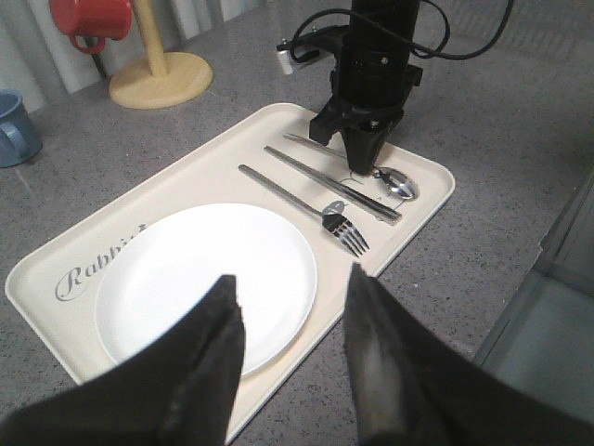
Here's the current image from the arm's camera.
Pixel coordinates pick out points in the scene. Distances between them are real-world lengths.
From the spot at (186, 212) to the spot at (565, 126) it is 44 cm.
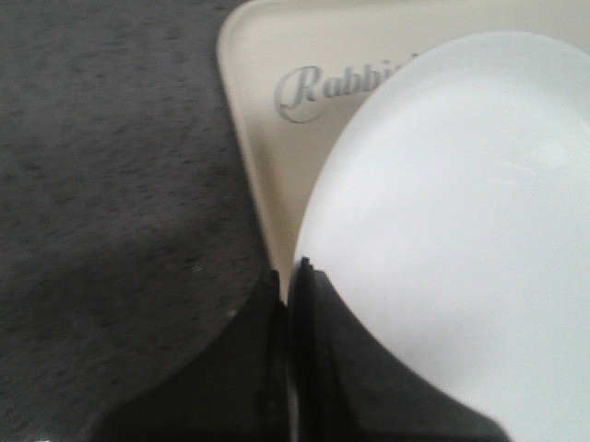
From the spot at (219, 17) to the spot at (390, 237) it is 16 cm.
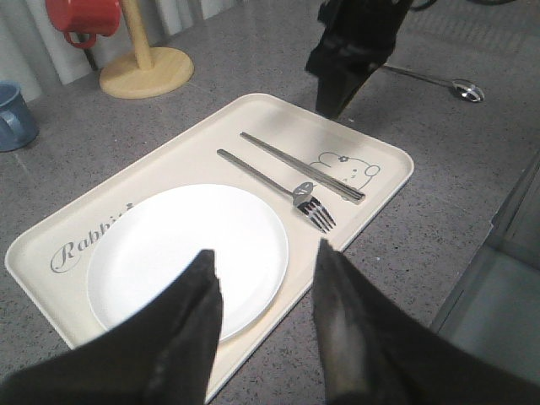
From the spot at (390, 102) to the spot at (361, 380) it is 54 cm.
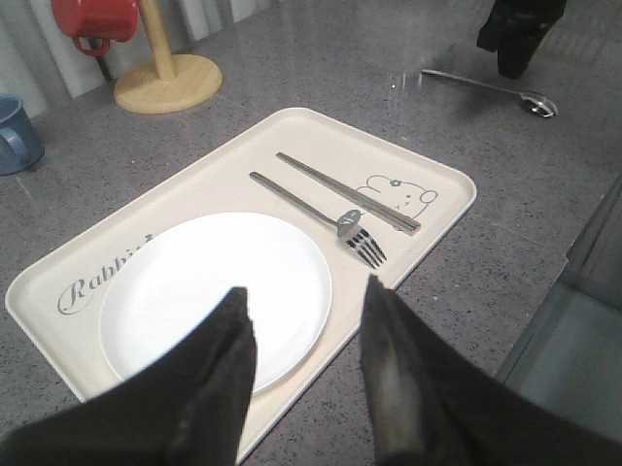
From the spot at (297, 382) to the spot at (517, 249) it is 23 cm.
